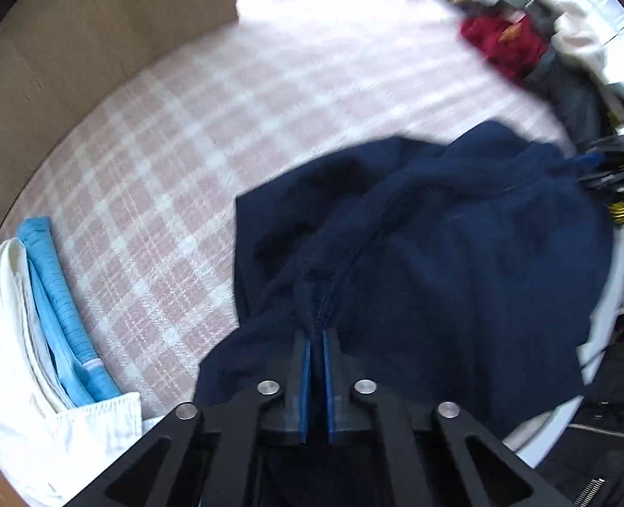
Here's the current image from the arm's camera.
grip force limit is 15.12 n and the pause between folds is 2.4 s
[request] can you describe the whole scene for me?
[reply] a dark navy garment is bunched up in the middle, pinched by a black two-fingered gripper at the bottom edge. it's lying on a pale pinkish plaid surface with a curved edge, with folded white and blue fabric on the left. more dark, red and white items are piled up blurrily at the top right.
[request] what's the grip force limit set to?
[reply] it's set to 15.12 n.
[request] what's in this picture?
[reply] a black gripper with blue-lined fingers is holding a dark navy piece of clothing over a pale checked surface, with other fabric items around it.
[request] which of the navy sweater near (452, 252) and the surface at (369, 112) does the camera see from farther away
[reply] surface at (369, 112)
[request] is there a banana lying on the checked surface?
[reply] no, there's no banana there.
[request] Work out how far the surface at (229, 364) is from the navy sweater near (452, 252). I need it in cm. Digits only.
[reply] 14.2
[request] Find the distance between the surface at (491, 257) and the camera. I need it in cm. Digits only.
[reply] 14.0
